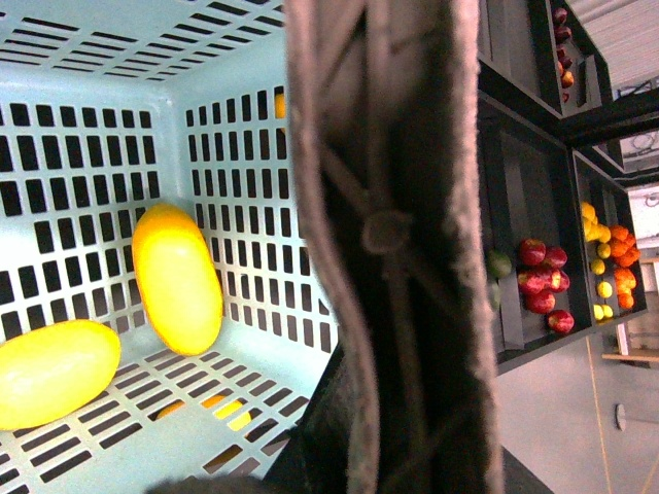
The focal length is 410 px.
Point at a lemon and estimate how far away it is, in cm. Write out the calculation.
Location: (51, 372)
Edges: (42, 327), (68, 414)
Size in pixels = sqrt((68 - 42)**2 + (414 - 327)**2) = 91 px
Physical size ~ 5.5 cm
Distance = focal length * physical size / size in pixels = 410 * 5.5 / 91 = 24.8 cm
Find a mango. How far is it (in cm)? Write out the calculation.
Location: (176, 278)
Edges: (156, 203), (197, 354)
Size in pixels = sqrt((197 - 156)**2 + (354 - 203)**2) = 156 px
Physical size ~ 11.4 cm
Distance = focal length * physical size / size in pixels = 410 * 11.4 / 156 = 30.0 cm
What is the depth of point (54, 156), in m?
0.26
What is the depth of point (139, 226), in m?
0.27
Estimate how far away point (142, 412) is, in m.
0.26
